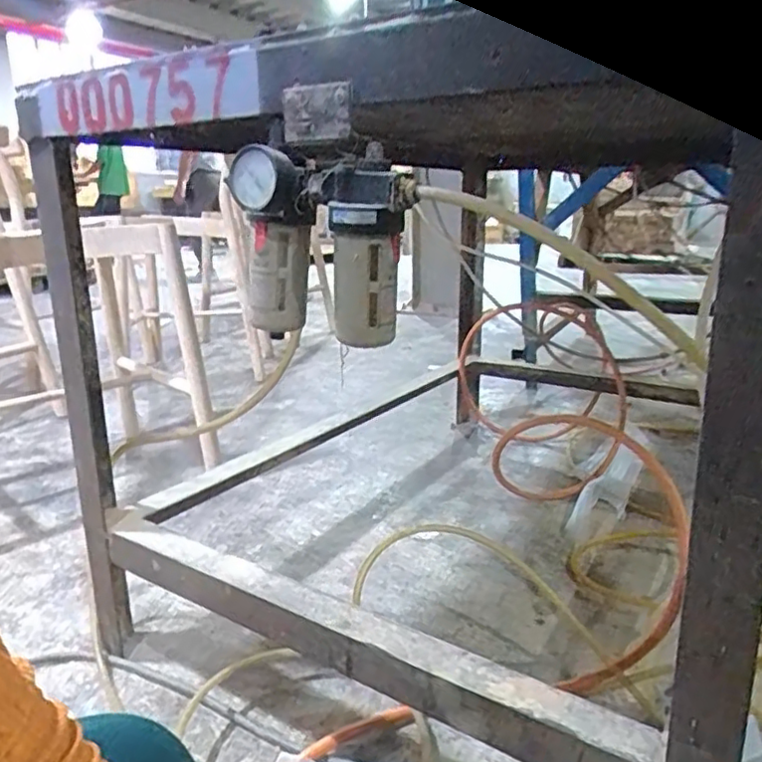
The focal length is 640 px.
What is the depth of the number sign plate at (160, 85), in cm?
59.7
